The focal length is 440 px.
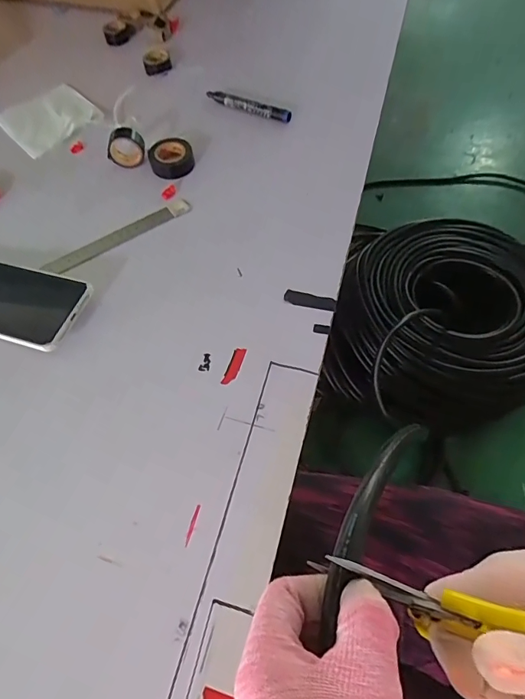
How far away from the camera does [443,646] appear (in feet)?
0.810

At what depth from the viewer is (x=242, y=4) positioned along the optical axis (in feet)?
2.633

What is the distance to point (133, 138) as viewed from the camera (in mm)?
516

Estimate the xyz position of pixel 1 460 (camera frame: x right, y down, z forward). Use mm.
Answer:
(-318, 136, 536)

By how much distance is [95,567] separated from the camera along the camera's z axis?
517mm

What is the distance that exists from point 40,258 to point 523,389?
95.4 centimetres

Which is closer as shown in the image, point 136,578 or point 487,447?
point 136,578

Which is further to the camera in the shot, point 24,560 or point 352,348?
point 352,348

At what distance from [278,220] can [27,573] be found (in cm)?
66.6

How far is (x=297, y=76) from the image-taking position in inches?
45.56

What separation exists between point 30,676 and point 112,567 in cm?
12.0

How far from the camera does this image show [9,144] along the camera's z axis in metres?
0.571

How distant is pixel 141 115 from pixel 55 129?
11.2 cm

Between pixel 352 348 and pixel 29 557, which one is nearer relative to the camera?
pixel 29 557

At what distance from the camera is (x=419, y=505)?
16.40 inches

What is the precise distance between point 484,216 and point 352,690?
165.7 cm

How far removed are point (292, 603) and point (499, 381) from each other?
2.893ft

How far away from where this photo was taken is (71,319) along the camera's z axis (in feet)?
1.343

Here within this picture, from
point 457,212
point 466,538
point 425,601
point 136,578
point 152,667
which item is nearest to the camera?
point 425,601

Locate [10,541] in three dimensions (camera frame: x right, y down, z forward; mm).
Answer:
(-288, 220, 503)

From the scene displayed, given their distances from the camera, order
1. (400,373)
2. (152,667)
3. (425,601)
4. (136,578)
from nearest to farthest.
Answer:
(425,601), (152,667), (136,578), (400,373)

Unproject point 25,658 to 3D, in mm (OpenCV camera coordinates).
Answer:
(-240, 313, 446)

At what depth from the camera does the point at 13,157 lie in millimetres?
560
